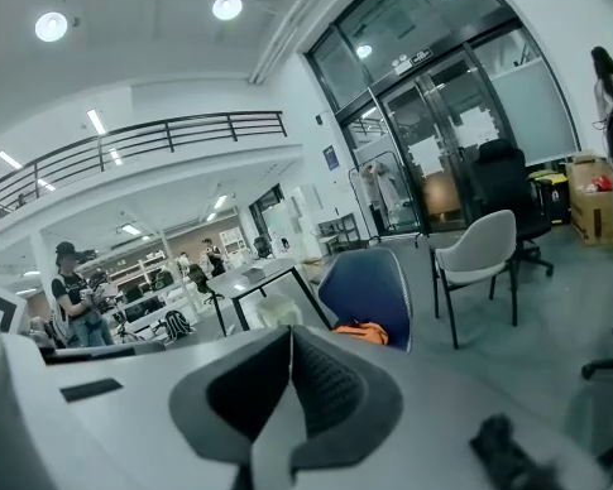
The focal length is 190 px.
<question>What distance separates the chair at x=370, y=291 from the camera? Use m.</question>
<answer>Approx. 0.769 m.</answer>
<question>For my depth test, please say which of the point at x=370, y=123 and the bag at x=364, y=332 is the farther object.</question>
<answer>The point at x=370, y=123.</answer>
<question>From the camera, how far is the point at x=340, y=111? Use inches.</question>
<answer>Approx. 130.2 in.</answer>
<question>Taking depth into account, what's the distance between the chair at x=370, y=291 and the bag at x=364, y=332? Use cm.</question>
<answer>Approx. 17.0 cm.</answer>
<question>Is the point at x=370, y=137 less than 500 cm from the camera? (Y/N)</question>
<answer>Y.</answer>
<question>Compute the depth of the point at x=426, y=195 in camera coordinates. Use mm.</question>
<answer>Approx. 2851 mm.</answer>
